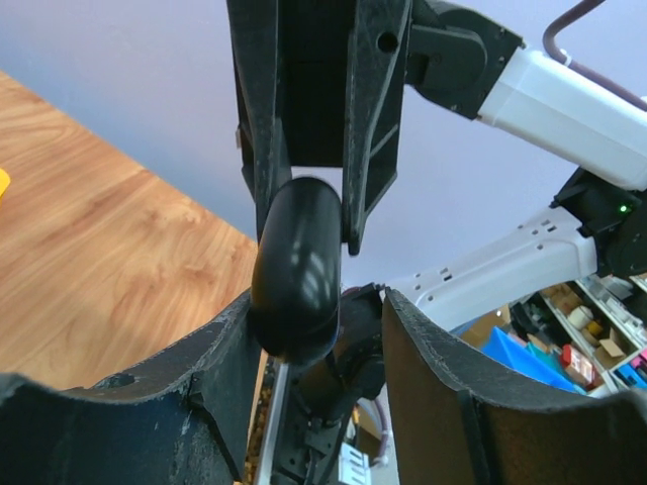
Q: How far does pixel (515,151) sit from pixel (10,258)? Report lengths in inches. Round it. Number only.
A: 25
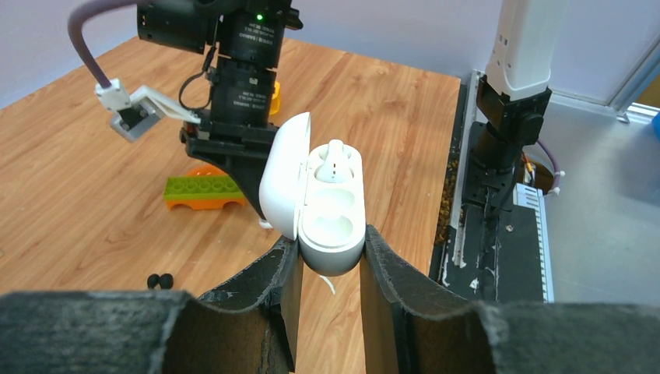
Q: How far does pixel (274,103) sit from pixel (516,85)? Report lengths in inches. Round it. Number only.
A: 14
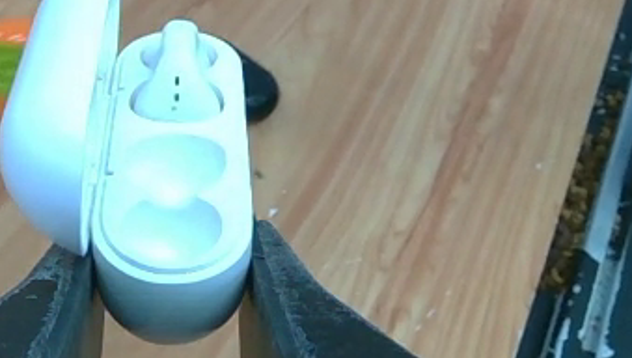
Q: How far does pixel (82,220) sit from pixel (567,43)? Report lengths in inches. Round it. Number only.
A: 20
